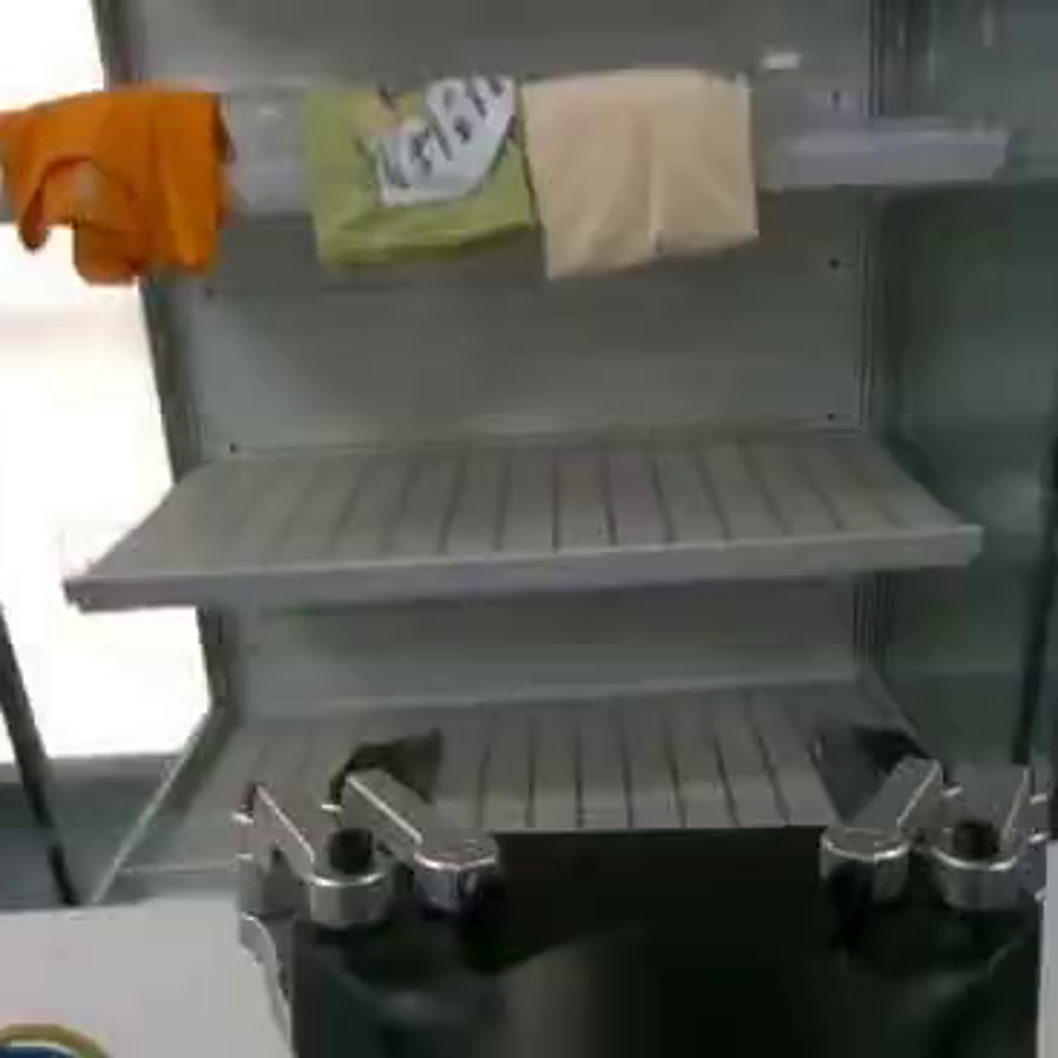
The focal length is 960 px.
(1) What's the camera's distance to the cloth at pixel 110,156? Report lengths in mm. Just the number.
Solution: 784
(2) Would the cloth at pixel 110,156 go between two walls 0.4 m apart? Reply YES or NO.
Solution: YES
